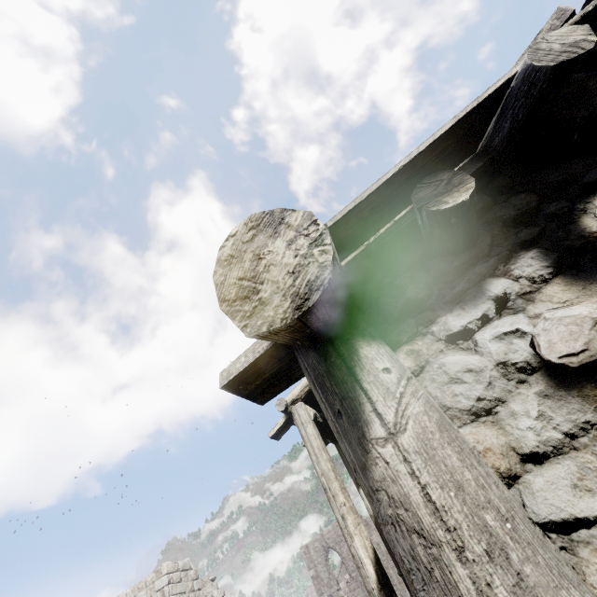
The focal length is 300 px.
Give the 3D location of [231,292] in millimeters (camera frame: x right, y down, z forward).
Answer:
(-288, -26, 1289)

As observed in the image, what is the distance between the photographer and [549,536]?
98 cm

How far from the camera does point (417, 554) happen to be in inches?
40.7

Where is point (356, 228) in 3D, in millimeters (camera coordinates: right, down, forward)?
(353, -426, 1806)

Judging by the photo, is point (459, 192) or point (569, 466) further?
point (459, 192)

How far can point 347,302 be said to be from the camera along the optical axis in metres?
1.88

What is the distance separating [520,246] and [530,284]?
0.25 metres

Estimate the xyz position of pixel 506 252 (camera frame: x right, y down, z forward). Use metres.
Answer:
(1.13, -0.25, 1.63)

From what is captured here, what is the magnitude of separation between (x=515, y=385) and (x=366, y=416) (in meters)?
0.64

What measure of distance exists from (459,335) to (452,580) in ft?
3.13

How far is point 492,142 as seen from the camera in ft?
5.89

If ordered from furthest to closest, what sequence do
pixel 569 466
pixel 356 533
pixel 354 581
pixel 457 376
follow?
pixel 354 581
pixel 356 533
pixel 457 376
pixel 569 466

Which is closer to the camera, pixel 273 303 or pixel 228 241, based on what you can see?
pixel 273 303

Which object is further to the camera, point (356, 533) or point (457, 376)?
point (356, 533)

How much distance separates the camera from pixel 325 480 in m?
6.06

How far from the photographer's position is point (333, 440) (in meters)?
8.29

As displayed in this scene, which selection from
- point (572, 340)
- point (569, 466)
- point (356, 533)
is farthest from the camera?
point (356, 533)

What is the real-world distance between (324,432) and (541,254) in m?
7.15

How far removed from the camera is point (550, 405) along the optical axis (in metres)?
1.18

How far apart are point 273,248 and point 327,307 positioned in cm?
36

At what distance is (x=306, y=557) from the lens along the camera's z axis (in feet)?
103

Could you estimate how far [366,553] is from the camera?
513 centimetres

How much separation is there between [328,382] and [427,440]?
52cm
